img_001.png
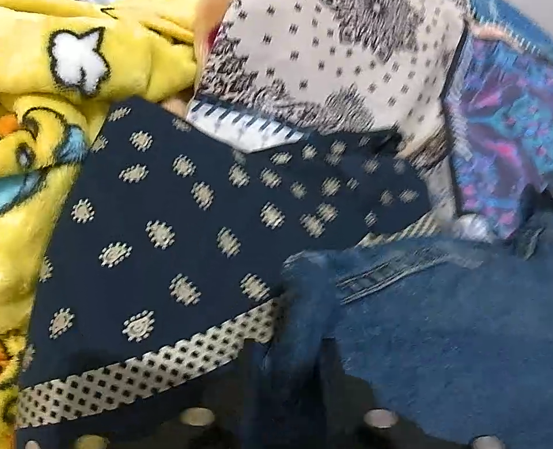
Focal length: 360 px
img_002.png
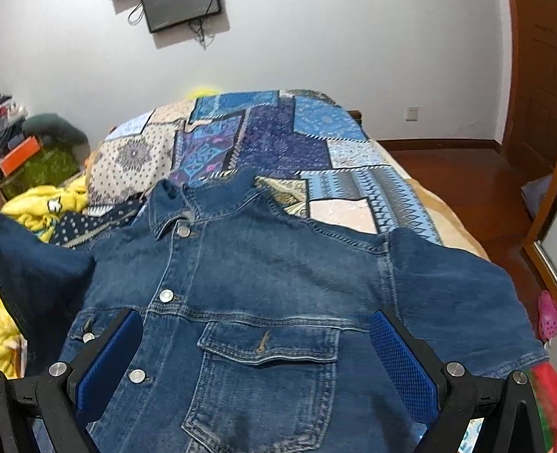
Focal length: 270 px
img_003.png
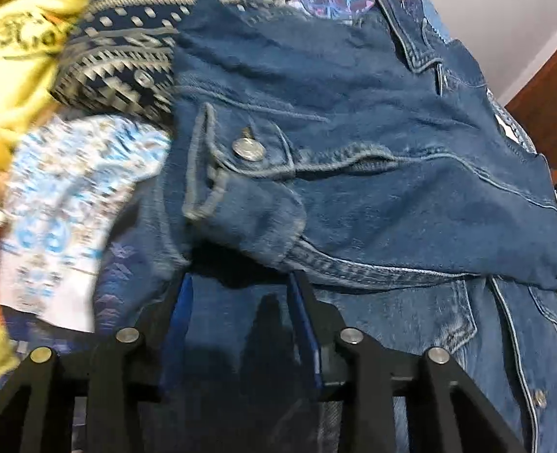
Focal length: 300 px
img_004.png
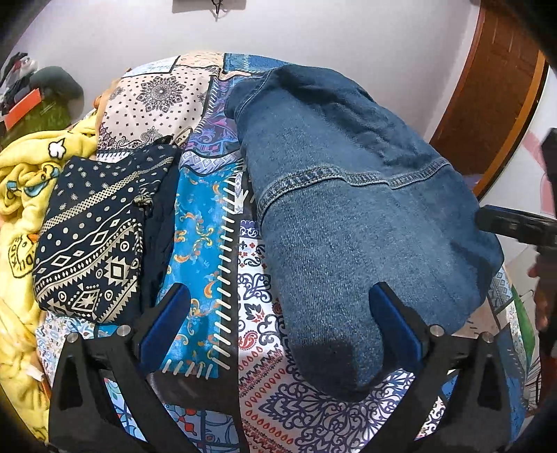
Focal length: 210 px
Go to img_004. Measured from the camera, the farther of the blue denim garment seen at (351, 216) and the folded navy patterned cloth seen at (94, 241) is the folded navy patterned cloth.
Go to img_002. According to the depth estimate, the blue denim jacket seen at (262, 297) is 28.4 centimetres from the camera.
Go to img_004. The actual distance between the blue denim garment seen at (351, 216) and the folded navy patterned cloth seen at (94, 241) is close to 25.1 centimetres.
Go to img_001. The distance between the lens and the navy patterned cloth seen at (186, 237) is 13.9 centimetres.
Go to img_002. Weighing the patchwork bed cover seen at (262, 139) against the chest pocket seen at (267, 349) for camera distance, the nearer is the chest pocket.
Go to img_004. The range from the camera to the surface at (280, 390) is 11.5 centimetres.
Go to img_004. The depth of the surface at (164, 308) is 7.8 centimetres.
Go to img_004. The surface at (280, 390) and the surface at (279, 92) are 26.8 centimetres apart.
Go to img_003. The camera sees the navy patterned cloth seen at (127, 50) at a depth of 16.6 centimetres.
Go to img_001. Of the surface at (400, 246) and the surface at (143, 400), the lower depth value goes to the surface at (143, 400).
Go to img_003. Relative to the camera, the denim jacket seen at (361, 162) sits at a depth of 17.5 centimetres.
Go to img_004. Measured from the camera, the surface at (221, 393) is 11.3 centimetres away.
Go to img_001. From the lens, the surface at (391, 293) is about 14.7 centimetres away.
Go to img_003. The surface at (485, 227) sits 18.7 centimetres from the camera.
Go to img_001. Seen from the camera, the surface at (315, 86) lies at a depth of 25.6 centimetres.
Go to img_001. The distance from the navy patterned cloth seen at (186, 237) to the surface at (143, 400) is 6.6 centimetres.
